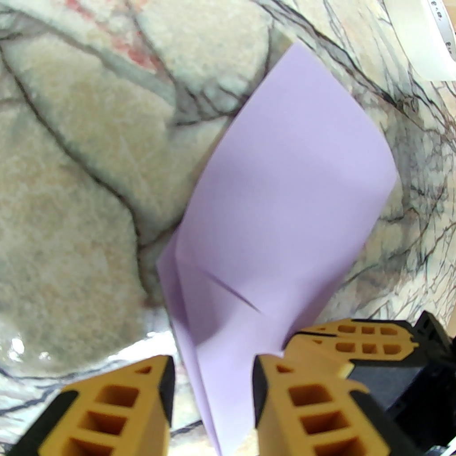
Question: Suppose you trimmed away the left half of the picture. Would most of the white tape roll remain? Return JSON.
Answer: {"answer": "yes"}

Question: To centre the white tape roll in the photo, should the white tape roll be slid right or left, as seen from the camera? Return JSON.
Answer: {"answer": "left"}

